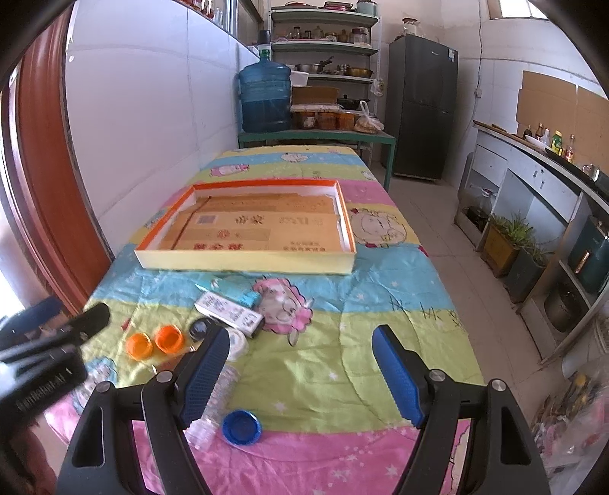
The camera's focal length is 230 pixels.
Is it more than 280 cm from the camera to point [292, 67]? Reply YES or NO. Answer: NO.
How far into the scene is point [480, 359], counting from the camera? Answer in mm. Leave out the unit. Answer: 671
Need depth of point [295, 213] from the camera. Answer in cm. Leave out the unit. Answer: 37.9
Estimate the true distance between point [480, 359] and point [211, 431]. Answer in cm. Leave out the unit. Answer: 97.3
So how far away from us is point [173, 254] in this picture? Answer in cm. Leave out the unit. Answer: 26.9
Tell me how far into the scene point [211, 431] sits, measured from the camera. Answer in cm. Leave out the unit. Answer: 13.5
